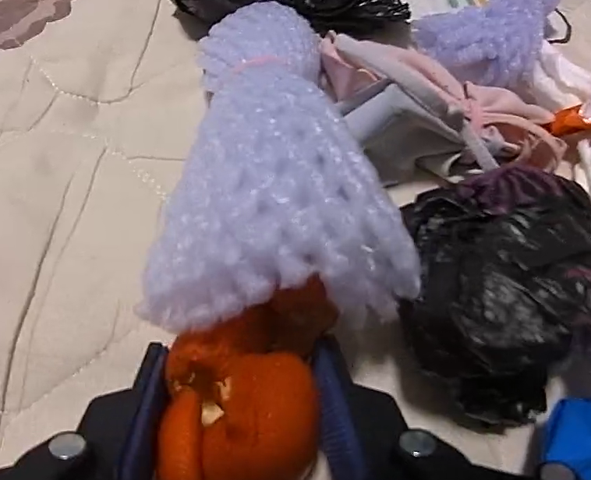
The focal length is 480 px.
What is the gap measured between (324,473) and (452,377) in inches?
1.59

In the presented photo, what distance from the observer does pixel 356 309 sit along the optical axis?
0.100 m

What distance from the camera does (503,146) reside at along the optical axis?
16.0 centimetres

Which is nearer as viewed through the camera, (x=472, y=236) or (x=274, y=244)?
(x=274, y=244)

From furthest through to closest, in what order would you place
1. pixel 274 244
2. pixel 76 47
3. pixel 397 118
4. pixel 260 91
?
pixel 76 47 → pixel 397 118 → pixel 260 91 → pixel 274 244

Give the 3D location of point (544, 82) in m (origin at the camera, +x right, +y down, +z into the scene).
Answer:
(0.120, -0.073, 0.197)

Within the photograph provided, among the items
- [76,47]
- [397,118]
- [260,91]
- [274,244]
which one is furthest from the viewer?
[76,47]

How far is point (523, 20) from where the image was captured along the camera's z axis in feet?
0.664

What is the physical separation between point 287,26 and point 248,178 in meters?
0.090

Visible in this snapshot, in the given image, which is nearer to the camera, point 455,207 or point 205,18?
point 455,207

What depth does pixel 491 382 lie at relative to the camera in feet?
0.361

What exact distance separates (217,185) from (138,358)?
59 mm

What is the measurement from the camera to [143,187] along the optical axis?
0.156 metres

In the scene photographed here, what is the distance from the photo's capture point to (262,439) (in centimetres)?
8.9

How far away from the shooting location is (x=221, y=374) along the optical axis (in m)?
0.100

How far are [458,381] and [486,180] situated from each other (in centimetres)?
5.9

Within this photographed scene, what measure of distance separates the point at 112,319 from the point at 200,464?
55 mm

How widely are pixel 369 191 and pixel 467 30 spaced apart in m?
0.153

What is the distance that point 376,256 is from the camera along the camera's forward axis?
96 mm

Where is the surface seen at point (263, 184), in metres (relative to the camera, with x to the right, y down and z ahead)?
(-0.006, -0.011, 0.092)

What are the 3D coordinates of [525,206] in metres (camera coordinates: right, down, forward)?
(0.062, -0.009, 0.118)

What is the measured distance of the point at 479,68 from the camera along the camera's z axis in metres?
0.199
